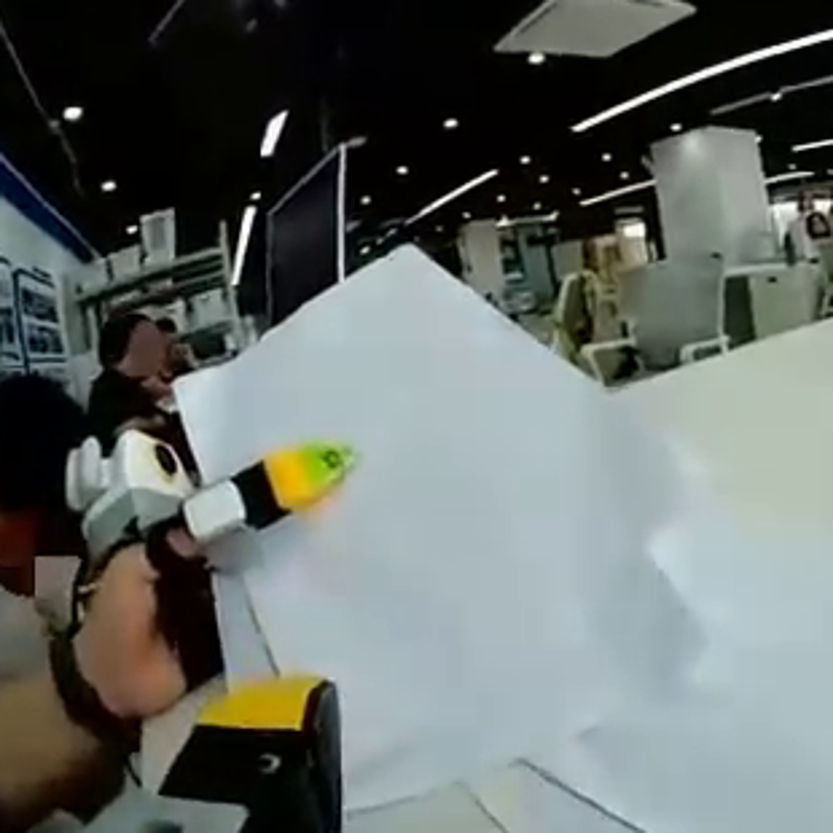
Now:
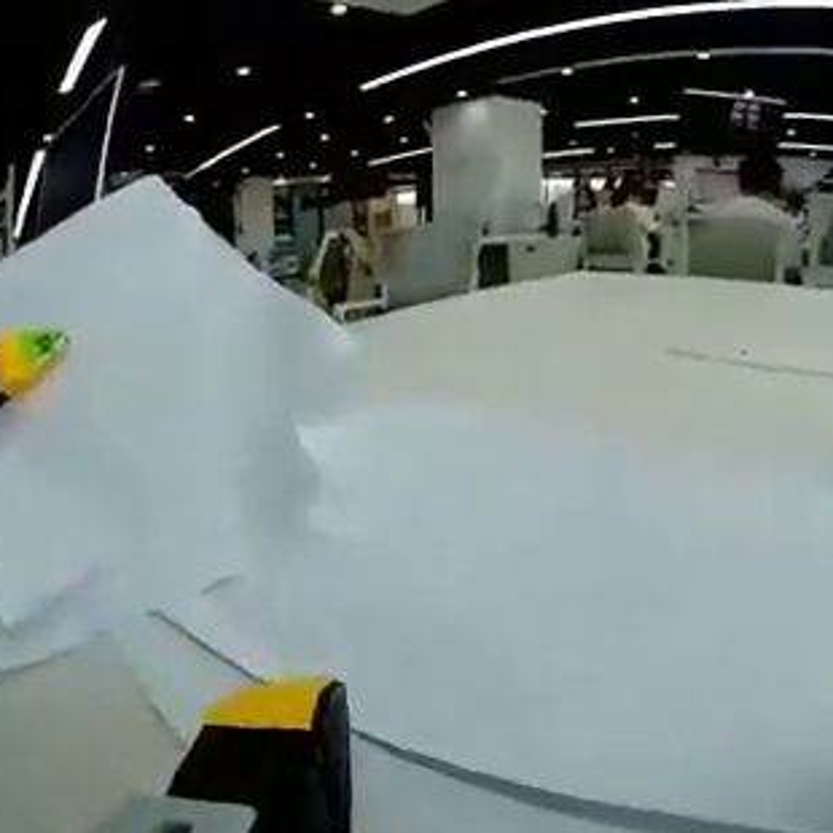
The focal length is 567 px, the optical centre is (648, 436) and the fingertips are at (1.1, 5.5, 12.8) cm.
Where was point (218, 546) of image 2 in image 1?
[584, 692]
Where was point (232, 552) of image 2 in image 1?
[596, 696]
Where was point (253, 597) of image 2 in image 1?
[632, 749]
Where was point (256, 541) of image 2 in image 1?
[627, 687]
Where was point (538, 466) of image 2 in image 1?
out of view
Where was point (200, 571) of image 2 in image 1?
[562, 716]
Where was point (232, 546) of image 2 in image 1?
[596, 690]
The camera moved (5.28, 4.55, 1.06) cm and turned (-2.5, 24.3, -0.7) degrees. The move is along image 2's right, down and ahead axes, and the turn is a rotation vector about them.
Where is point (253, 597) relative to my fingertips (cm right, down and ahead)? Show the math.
In image 1: (632, 749)
Lens distortion: noticeable, but triangulation still works here
Without the rotation = (632, 749) rotated by (2.5, -24.3, 0.7) degrees = (372, 748)
Parallax in y = 748 - 597 = 151 px
Pixels from centre = 748 - 436 = 312 px
Depth = (focal length * move down - pixels from centre * move ahead) / parallax = (567 * 4.55 - 312 * 1.06) / 151 = (2579.85 - 330.72) / 151 = 2249.13 / 151 = 14.9 cm
Right of the camera: about -13.1 cm
Down from the camera: about 5.4 cm
From the fingertips = (right, down, depth) - fingertips = (-13.1, 5.4, 14.9) - (1.1, 5.5, 12.8) = (-14.2, -0.1, 2.1) cm
If I closed now, would that point be between the fingertips? no
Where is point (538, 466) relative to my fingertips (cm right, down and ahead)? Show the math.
In image 1: out of view, so can't triangulate
Estimated depth: about 26.7 cm
Right of the camera = (x - centre x) * depth / focal length = (538 - 648) * 26.7 / 567 = -5.2 cm
Down from the camera = (y - centre y) * depth / focal length = (466 - 436) * 26.7 / 567 = 1.4 cm
From the fingertips = (right, down, depth) - fingertips = (-5.2, 1.4, 26.7) - (1.1, 5.5, 12.8) = (-6.3, -4.1, 13.9) cm
If I closed now, would that point be between the fingertips? no
